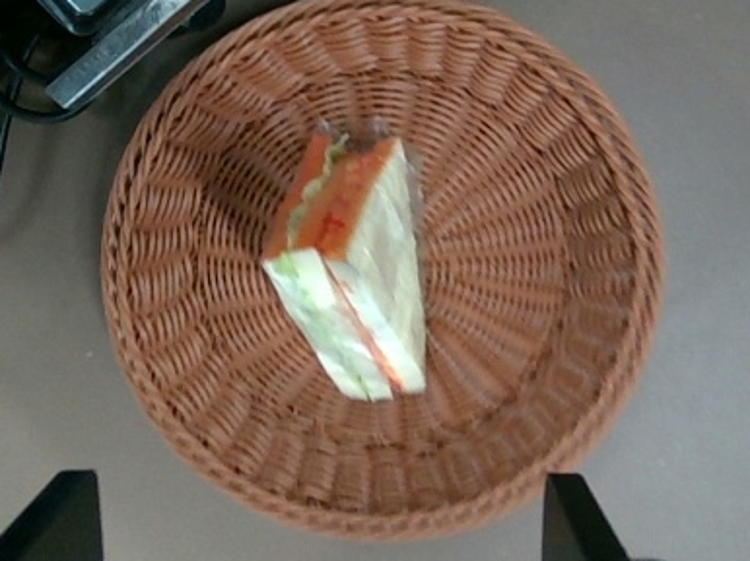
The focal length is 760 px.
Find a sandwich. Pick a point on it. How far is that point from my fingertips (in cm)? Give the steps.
Where the fingertips would meet: pixel (328, 484), depth ≈ 16.3 cm
Sandwich: pixel (350, 272), depth ≈ 31.8 cm
Ahead = object depth − fingertip depth = 31.8 − 16.3 = 15.5 cm
Right of the fingertips ≈ -0.2 cm
Down from the fingertips ≈ -4.0 cm
Distance = √(ahead² + right² + down²) = √(15.5² + (-0.2)² + (-4.0)²) = 16.0 cm
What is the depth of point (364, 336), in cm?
36.4
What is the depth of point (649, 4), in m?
0.42
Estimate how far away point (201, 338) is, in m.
0.44
